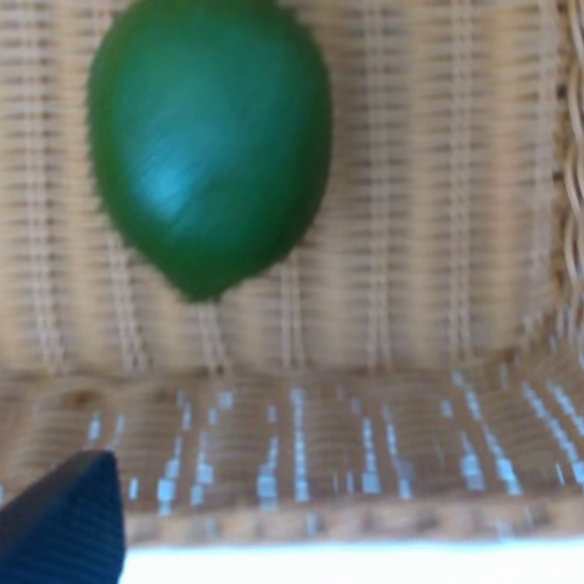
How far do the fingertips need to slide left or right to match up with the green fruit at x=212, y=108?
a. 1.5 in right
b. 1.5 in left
b.
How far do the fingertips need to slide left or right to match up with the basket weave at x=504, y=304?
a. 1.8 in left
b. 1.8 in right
b.
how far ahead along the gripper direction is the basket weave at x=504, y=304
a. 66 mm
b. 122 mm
b.
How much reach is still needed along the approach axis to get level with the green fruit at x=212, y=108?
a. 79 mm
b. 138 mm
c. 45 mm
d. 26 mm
a.
